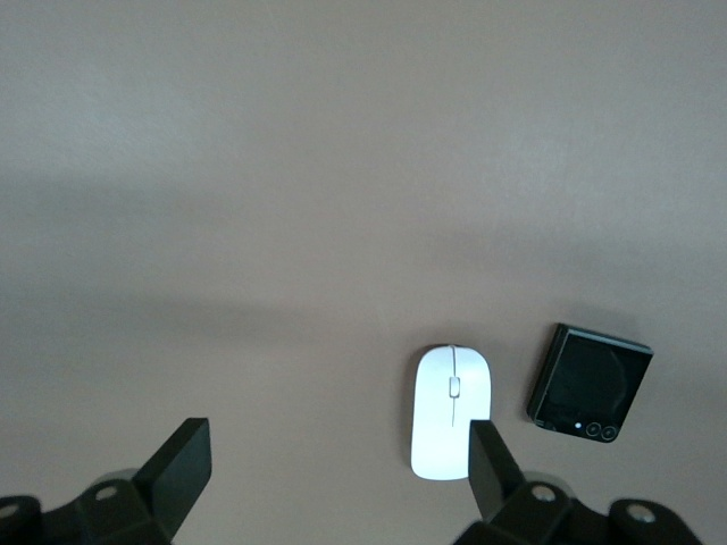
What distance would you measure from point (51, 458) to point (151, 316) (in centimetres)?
14.5

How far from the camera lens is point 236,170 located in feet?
1.008

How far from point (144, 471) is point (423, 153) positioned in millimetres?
258

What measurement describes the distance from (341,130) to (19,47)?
215mm

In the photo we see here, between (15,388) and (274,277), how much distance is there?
0.708 feet

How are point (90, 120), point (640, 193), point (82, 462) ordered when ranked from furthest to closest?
point (82, 462)
point (640, 193)
point (90, 120)

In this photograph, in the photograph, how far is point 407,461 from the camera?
0.358 meters

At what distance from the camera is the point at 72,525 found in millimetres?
99

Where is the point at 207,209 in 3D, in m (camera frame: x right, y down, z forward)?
(-0.113, -0.048, 0.311)

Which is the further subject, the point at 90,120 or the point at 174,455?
the point at 90,120

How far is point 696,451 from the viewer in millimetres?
370

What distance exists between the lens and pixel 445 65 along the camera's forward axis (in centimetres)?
29.9

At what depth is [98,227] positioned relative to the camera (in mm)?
311

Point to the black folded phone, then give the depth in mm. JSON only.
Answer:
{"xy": [590, 385], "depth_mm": 342}

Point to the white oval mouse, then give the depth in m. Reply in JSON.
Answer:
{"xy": [451, 412], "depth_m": 0.325}

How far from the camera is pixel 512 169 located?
12.41 inches

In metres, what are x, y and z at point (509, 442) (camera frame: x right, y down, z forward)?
(0.117, 0.135, 0.360)

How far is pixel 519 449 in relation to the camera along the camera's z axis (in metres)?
0.361

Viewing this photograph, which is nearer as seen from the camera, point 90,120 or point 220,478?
point 90,120
